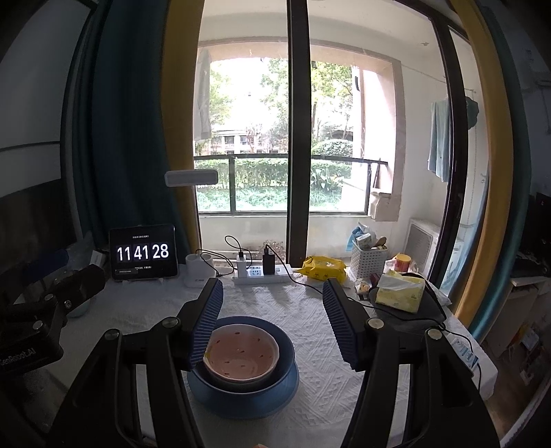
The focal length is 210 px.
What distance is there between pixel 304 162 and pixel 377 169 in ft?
6.201

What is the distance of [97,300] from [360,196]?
2455 millimetres

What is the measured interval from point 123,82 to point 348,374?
3.307ft

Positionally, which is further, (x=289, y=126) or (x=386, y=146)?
(x=386, y=146)

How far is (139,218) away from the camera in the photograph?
2.084 feet

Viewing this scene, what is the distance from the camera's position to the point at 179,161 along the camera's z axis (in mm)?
576

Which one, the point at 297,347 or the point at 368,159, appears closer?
the point at 297,347

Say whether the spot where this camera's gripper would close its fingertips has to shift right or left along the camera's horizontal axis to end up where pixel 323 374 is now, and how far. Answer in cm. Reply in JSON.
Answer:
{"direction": "right", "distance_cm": 9.7}

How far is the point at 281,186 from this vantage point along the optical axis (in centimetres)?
215.8

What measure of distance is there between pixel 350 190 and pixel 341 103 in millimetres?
968

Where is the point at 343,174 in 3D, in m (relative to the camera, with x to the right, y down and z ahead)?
(0.773, -0.559, 2.181)

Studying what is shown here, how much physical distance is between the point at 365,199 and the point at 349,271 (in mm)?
1840

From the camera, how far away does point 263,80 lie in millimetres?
1399

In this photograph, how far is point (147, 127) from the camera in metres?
0.500

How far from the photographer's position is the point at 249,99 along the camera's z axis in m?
1.454

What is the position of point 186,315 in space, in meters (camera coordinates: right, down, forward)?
(-0.037, 0.038, 0.079)

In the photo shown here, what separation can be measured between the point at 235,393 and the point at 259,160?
2.038 m

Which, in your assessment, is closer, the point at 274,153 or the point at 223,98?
the point at 223,98

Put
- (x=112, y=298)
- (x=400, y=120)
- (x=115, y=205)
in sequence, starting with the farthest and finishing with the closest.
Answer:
1. (x=400, y=120)
2. (x=115, y=205)
3. (x=112, y=298)

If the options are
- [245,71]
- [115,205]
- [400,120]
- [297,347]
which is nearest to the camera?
[297,347]

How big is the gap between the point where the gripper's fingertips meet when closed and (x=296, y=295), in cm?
48.7

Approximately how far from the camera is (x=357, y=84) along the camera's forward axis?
1.772 metres

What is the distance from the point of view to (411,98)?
5.535 ft

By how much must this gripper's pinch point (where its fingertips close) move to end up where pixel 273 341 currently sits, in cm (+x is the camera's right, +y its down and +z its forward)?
(0.2, 15.2, 17.9)

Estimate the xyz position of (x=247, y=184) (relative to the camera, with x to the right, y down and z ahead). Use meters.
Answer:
(-0.259, -0.417, 2.146)

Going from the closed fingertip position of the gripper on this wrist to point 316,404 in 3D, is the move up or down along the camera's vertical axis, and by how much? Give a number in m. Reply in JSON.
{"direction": "down", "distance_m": 0.270}

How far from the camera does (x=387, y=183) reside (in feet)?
6.967
